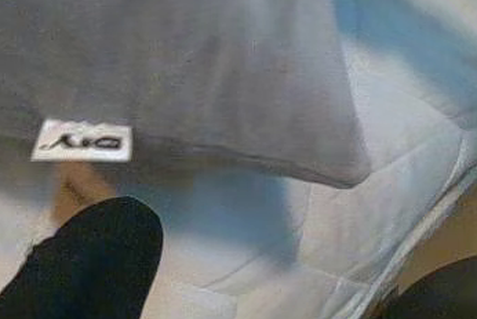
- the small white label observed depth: 160 mm
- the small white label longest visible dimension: 26 mm
